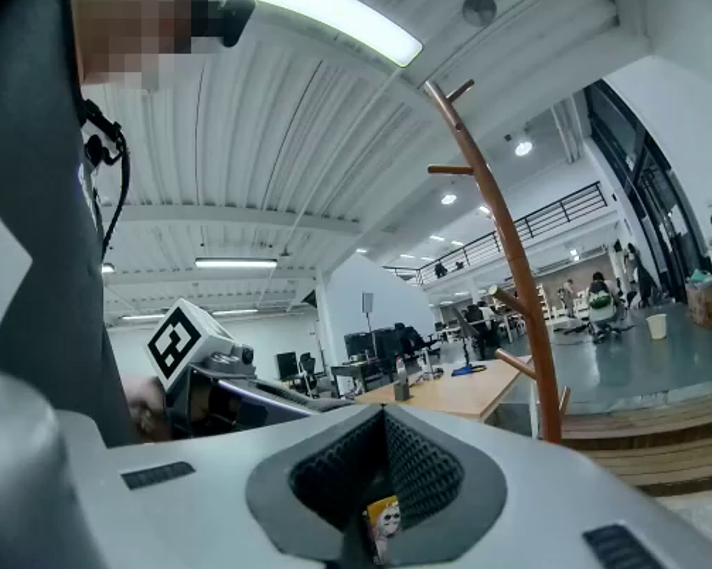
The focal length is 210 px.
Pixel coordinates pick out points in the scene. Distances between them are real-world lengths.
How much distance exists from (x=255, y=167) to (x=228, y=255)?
192.9 cm

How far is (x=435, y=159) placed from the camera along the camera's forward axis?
6.521ft

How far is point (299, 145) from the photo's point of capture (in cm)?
178.2

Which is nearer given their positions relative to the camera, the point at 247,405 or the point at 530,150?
the point at 247,405

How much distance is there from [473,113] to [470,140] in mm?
1941

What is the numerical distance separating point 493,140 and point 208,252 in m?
3.950

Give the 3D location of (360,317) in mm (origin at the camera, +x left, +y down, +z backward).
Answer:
(-84, 713, -4563)

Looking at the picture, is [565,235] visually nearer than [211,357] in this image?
No

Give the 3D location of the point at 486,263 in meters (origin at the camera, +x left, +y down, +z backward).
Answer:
(-3.691, -0.652, -5.440)

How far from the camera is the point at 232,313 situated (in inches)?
183.77

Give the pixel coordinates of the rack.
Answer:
(517,302)

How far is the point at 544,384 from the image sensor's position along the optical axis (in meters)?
0.240

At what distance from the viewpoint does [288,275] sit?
4.281m

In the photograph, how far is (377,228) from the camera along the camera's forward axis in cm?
304.7

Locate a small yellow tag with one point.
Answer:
[387, 520]

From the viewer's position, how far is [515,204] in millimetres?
5493

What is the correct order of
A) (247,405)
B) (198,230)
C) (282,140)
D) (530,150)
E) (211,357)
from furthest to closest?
(530,150) → (198,230) → (282,140) → (211,357) → (247,405)

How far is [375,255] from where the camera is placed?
6061mm

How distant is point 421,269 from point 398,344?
8.937 feet
